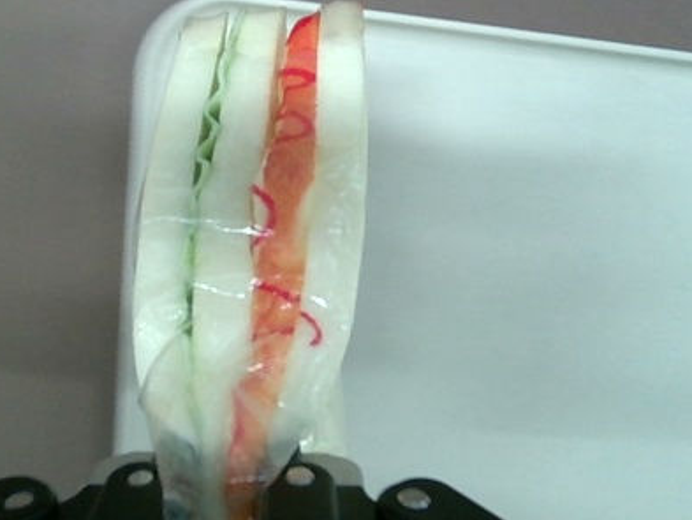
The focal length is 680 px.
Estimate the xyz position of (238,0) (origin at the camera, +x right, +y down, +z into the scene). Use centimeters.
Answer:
(-4.2, -10.1, 25.8)

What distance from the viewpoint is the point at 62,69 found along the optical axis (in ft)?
0.86

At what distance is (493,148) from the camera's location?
287mm

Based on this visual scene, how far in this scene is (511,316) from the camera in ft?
1.03

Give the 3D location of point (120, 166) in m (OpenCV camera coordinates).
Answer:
(-0.095, -0.039, 0.278)

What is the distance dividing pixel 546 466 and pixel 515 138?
0.16 m

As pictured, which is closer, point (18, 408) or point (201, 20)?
point (201, 20)

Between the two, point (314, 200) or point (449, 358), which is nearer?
point (314, 200)

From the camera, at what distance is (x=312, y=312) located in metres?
0.14

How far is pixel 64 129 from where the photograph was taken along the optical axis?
0.889 feet

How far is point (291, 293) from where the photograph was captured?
0.14 m

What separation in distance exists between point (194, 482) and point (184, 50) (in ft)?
0.35

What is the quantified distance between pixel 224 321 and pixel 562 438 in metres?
0.25

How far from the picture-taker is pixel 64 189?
27.9 centimetres

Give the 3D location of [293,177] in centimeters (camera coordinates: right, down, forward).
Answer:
(-1.2, -1.9, 15.1)

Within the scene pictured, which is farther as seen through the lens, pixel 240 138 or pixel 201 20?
pixel 201 20

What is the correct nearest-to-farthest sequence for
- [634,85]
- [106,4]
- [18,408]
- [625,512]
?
[106,4] < [634,85] < [18,408] < [625,512]

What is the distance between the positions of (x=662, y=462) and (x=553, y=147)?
170 millimetres

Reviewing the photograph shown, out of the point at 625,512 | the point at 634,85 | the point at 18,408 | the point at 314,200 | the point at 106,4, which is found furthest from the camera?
the point at 625,512

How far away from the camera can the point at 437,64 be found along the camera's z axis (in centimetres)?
27.4

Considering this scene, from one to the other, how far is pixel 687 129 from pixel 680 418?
5.48 inches

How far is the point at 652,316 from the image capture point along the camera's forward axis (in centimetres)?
32.2

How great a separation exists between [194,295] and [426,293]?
0.18 m
